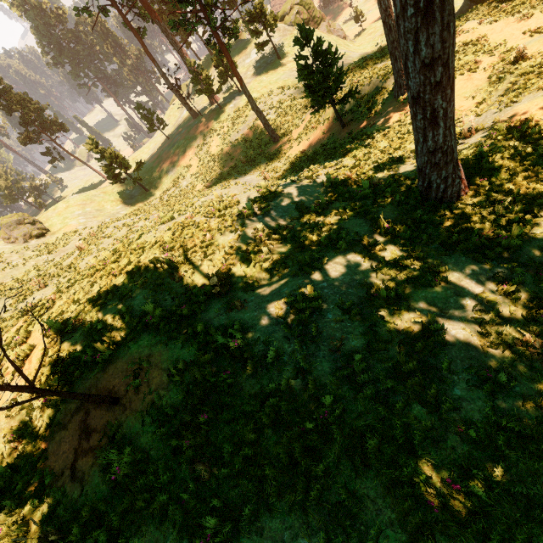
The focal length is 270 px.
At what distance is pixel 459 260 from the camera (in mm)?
6566

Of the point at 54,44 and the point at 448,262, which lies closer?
the point at 448,262

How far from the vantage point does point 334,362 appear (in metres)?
5.57

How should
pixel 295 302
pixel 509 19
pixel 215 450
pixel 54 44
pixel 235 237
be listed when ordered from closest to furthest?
pixel 215 450 < pixel 295 302 < pixel 235 237 < pixel 509 19 < pixel 54 44

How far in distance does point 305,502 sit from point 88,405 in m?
5.56

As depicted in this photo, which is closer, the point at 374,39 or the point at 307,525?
the point at 307,525

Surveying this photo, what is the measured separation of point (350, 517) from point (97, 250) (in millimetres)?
23465

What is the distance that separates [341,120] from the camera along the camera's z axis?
1816 cm

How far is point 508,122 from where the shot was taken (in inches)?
362

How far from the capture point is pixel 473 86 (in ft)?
41.9

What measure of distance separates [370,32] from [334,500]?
60.7 metres

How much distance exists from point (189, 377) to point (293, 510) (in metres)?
3.04

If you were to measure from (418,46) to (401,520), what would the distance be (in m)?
8.30

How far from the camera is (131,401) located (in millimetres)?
6184

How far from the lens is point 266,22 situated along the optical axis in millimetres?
33844

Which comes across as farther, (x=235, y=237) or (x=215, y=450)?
(x=235, y=237)

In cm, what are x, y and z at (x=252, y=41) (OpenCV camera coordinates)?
(-308, -3704, 4381)

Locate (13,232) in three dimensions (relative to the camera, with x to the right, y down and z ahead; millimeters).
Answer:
(-29171, -4359, 30656)

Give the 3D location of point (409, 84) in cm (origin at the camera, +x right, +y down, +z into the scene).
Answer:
(307, -416, 604)

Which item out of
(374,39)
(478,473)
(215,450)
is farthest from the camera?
(374,39)

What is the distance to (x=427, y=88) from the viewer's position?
5.87 meters

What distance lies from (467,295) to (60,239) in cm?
3784

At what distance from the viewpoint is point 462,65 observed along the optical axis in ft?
45.7
